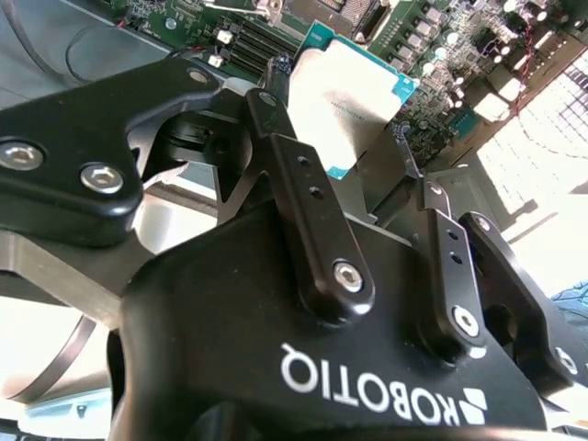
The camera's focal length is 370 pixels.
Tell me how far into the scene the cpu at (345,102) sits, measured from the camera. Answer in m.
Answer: 0.130
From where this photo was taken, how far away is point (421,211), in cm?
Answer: 9.9
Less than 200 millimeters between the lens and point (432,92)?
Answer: no
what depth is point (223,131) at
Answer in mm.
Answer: 99
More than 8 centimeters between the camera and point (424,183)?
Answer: yes
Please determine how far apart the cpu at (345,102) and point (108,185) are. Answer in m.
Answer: 0.093
